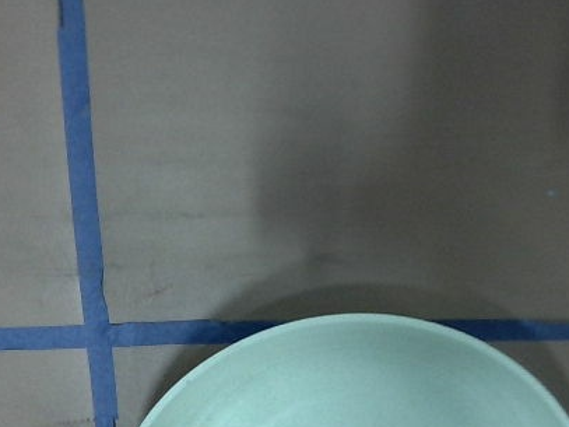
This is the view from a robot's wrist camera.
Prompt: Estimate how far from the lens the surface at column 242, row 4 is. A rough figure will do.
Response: Around 10 inches.

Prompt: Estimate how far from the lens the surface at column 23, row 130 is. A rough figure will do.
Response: Around 10 inches.

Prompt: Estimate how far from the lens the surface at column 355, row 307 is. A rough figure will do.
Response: Around 10 inches.

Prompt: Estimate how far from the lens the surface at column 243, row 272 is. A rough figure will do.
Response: Around 10 inches.

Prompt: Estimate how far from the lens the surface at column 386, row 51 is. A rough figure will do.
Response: Around 10 inches.

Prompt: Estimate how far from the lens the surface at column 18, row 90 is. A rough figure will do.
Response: Around 10 inches.

